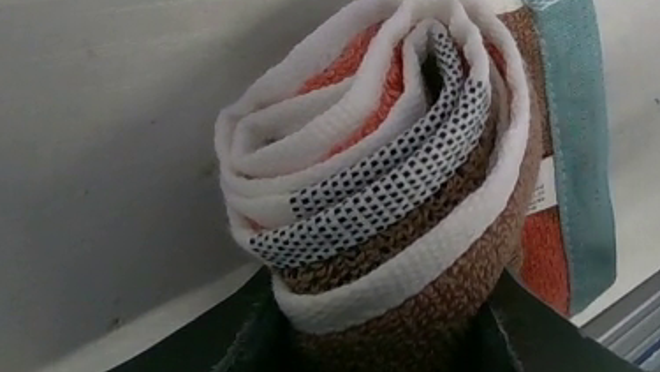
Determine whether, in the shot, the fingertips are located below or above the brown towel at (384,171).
Below.
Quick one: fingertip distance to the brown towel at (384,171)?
4.7cm.
